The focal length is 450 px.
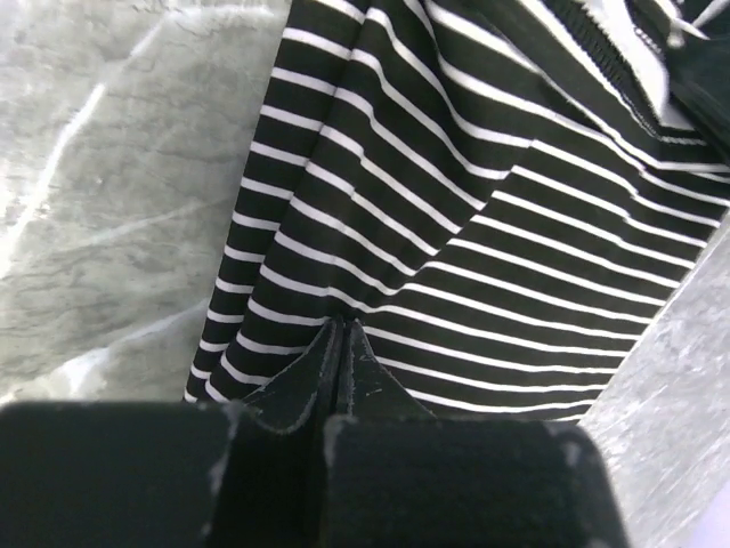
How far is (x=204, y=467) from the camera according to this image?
0.03 m

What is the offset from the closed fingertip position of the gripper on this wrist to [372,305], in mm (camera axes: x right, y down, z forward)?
(9, -8, 1)

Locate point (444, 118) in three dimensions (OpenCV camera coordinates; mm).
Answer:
(24, -47, 132)

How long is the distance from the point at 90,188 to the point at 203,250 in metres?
0.03

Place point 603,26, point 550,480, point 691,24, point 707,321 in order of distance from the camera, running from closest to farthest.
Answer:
point 550,480
point 603,26
point 691,24
point 707,321

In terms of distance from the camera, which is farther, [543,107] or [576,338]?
[576,338]

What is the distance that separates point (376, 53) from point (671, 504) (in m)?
0.56

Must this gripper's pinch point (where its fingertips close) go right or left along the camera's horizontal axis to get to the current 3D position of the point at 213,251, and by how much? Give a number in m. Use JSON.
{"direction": "left", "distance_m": 0.036}

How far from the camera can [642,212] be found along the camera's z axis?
18.9 cm

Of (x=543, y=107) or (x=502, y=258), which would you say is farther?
(x=502, y=258)

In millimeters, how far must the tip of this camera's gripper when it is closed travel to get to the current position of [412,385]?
43

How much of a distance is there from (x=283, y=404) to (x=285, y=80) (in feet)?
0.26

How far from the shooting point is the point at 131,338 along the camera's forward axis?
0.12 metres

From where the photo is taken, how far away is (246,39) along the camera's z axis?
107mm

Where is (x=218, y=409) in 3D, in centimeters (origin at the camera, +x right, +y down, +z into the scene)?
(-1.1, 1.0, 3.5)

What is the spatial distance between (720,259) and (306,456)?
0.33 metres

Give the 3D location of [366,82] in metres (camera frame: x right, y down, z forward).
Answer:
(0.001, -0.051, 0.116)

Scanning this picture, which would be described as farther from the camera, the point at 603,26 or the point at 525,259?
the point at 525,259

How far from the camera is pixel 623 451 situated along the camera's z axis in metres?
0.34

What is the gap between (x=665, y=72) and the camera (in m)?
0.16

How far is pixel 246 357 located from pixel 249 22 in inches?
3.47

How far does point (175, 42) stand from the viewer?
0.329ft

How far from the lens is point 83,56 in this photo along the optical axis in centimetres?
9.4

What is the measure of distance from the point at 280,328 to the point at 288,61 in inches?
2.80

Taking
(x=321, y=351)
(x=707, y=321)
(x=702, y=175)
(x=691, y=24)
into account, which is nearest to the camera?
(x=321, y=351)

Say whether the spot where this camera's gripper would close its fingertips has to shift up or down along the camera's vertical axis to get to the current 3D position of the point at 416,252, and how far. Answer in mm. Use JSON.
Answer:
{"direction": "up", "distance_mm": 26}

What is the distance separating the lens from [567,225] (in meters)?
0.17
